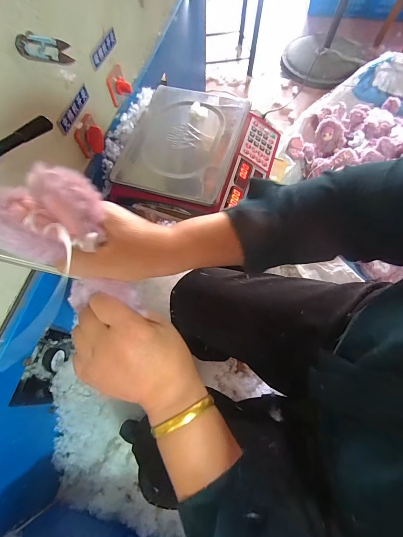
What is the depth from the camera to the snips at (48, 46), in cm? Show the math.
Edges: (14, 44), (75, 59)
Real span across the view ≈ 8.8 cm
Apparent span = √((75 − 14)² + (59 − 44)²) = 63 px
Focal length ≈ 280 px
Distance from the camera = focal length × real span / apparent span = 280 × 8.8 / 63 = 39.1 cm
